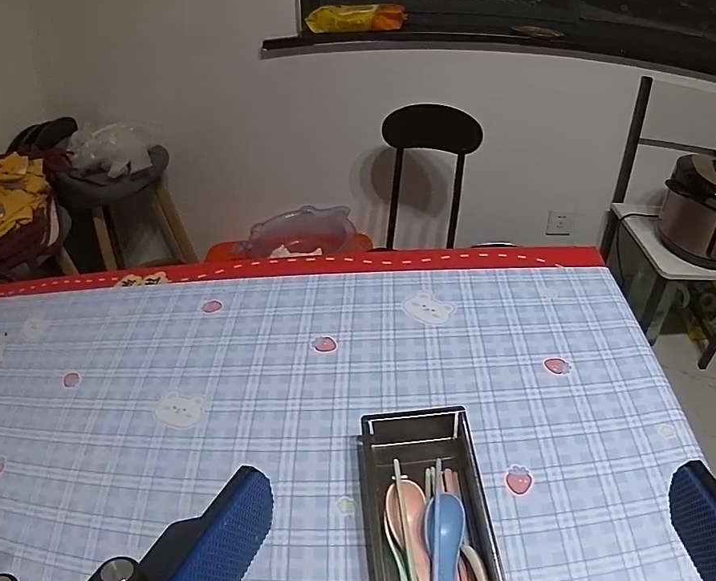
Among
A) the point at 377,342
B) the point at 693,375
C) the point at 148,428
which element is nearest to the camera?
the point at 148,428

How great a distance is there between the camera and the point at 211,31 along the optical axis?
1.16 meters

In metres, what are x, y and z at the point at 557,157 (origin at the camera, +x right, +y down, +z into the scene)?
(0.573, -0.404, 1.340)

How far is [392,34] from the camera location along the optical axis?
3.729 feet

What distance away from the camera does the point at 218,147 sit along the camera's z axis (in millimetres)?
1356

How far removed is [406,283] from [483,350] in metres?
0.15

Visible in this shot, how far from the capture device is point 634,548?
1.108 feet

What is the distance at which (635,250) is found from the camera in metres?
1.33

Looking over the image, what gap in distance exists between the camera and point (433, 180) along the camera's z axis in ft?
4.55

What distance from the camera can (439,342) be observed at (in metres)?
0.57

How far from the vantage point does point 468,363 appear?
1.752 feet

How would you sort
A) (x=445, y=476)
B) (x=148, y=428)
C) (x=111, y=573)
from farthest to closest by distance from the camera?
(x=148, y=428), (x=445, y=476), (x=111, y=573)

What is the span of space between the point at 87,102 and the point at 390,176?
0.97 m

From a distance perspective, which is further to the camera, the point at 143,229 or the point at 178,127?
the point at 143,229

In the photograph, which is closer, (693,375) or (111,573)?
(111,573)

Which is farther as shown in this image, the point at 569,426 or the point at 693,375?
the point at 693,375

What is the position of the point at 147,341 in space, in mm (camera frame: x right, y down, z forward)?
(-283, 61, 613)

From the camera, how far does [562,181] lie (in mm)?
1391

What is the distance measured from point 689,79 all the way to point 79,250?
1.78 m

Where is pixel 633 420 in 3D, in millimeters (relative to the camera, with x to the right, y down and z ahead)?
(284, 136, 444)

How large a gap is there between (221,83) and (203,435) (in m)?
1.06

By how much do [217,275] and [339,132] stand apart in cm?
76.2

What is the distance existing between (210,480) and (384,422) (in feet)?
0.61
